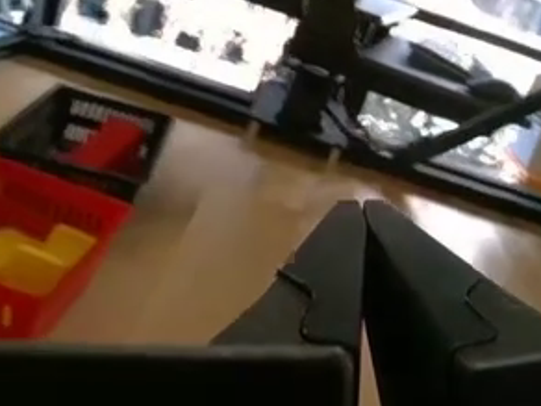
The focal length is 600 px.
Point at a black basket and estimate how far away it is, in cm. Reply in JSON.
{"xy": [54, 125], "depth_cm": 55.5}
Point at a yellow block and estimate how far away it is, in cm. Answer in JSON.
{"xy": [69, 241], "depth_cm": 36.1}
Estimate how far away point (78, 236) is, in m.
0.37
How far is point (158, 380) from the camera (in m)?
0.04
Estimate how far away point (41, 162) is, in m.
0.42
